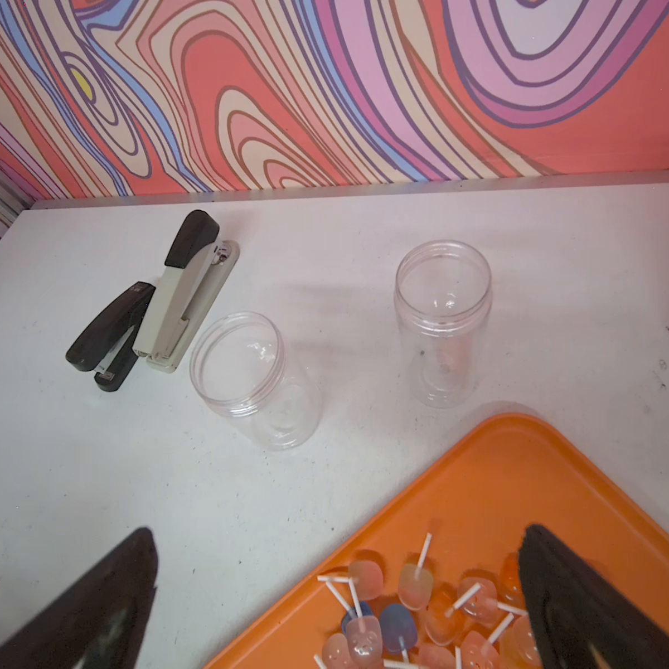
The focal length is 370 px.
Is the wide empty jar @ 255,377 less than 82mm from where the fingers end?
no
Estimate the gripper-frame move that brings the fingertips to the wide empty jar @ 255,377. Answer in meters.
The fingertips will meet the wide empty jar @ 255,377 after a gripper-frame move of 0.06m to the left, 0.04m down and 0.14m forward.
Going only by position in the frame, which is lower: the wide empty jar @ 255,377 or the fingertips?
The fingertips are lower in the frame.
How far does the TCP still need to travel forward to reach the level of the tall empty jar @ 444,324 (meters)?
Along where the gripper points, the separation between its tips and the tall empty jar @ 444,324 is 0.13m.
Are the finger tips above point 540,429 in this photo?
No.
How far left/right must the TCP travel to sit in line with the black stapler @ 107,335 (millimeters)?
For the fingers to line up with the black stapler @ 107,335, the hand should shift 223mm to the left.
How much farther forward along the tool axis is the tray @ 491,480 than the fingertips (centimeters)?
The axial distance from the jaws to the tray @ 491,480 is 13cm.
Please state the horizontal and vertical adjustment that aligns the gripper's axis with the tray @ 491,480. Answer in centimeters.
The alignment correction needed for the tray @ 491,480 in the tool frame is 10cm to the right and 11cm down.
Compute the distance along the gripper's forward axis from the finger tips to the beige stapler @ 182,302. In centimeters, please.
Along the tool axis, the beige stapler @ 182,302 sits beyond the tool tip by 28cm.
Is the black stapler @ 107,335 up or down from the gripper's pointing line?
In the gripper's frame, the vertical direction toward the black stapler @ 107,335 is down.
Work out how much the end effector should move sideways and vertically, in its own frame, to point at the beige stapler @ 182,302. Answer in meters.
To line the gripper up with the beige stapler @ 182,302 in its own frame, it should move 0.16m to the left and 0.05m down.
